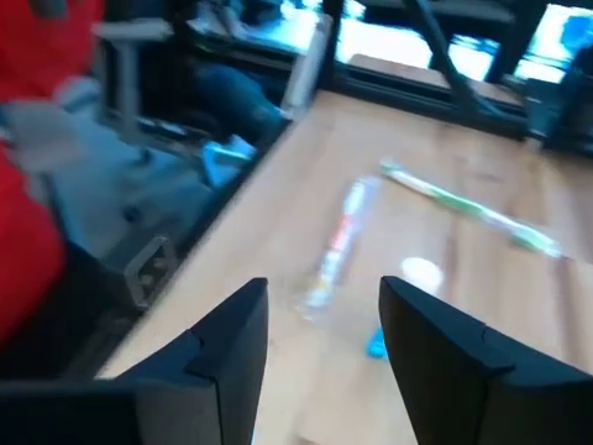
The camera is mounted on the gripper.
Seen from the camera, pixel (x=584, y=58) lies at a depth of 48 centimetres.
Between pixel (x=341, y=104) and pixel (x=556, y=284), the one lying at greater depth is pixel (x=341, y=104).
The depth of pixel (x=222, y=336) is 7 centimetres.
Pixel (x=103, y=82) has a depth from the camera of 110 centimetres.
Going straight from pixel (x=341, y=104) to pixel (x=556, y=284) covers 36 centimetres.
The estimated depth of pixel (x=409, y=74) from the camera is 64 centimetres.
Pixel (x=222, y=336) lies at a distance from pixel (x=530, y=88) of about 71 centimetres.
